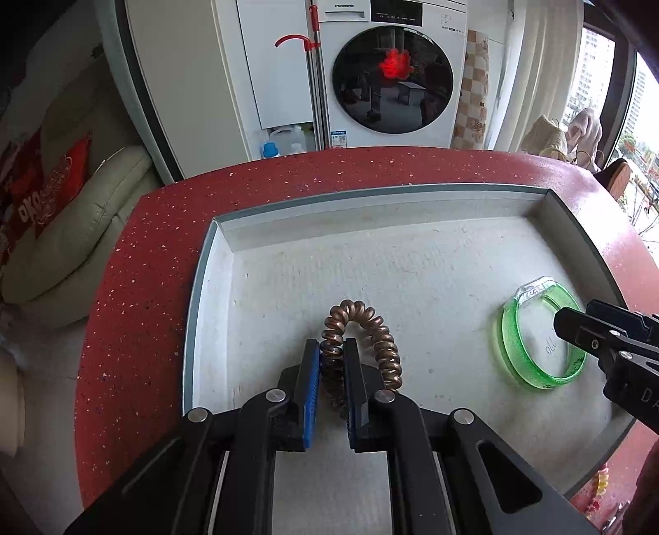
<question>How far into the scene is pixel [239, 198], counting from the camera?
1) 227 millimetres
2) 369 millimetres</question>
<answer>1)</answer>
<question>Guess how far pixel [228, 99] is from the lens.
1) 1555 millimetres
2) 2621 millimetres
3) 548 millimetres
4) 923 millimetres</question>
<answer>3)</answer>
<question>Looking at this photo, is pixel [211, 83] or pixel [473, 146] farther from where the picture was taken?
1) pixel [211, 83]
2) pixel [473, 146]</question>
<answer>2)</answer>
<question>How far is pixel [530, 315] from where the picture was taken?
1) 286 millimetres
2) 133 millimetres</question>
<answer>2)</answer>
<question>Checking: how far is pixel [367, 401] from my camera right now?
1) 75 millimetres
2) 118 millimetres</question>
<answer>1)</answer>
<question>Work out how far pixel [377, 215] is from the camera's viewpoint.
1) 98 millimetres
2) 306 millimetres
3) 541 millimetres
4) 173 millimetres</question>
<answer>4)</answer>
<question>Next, the distance between pixel [530, 315] and pixel [239, 198].
1) 266 millimetres
2) 84 millimetres
3) 150 millimetres
4) 48 millimetres</question>
<answer>1)</answer>
